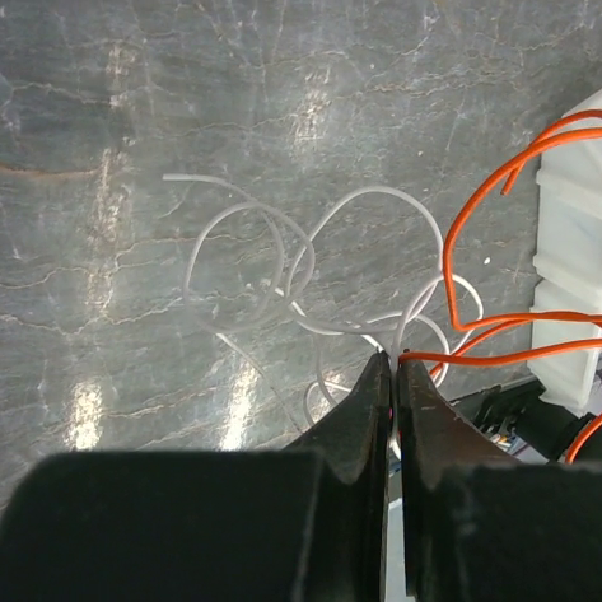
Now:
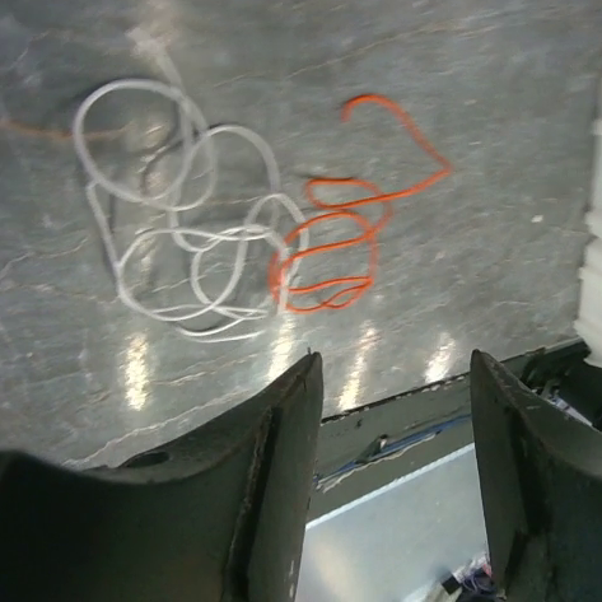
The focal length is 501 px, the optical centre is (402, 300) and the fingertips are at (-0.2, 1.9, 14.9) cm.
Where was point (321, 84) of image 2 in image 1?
[282, 135]
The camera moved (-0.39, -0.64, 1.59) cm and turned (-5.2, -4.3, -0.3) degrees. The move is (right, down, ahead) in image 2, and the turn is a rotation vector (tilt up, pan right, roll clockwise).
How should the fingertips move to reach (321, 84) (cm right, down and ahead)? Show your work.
Match in image 1: (282, 135)
Lens distortion: small
Corrected for the turn = (282, 135) rotated by (5.2, 4.3, 0.3) degrees = (319, 85)
Parallax in x = 319 - 321 = -2 px, too small to triangulate
Depth by eye ≈ 20.4 cm
Right of the camera = (x - centre x) * depth / focal length = (321 - 402) * 20.4 / 501 = -3.3 cm
Down from the camera = (y - centre y) * depth / focal length = (84 - 300) * 20.4 / 501 = -8.8 cm
Offset = (right, down, depth) - fingertips = (-3.3, -8.8, 20.4) - (-0.2, 1.9, 14.9) = (-3.1, -10.7, 5.5) cm
Between the fingers? no
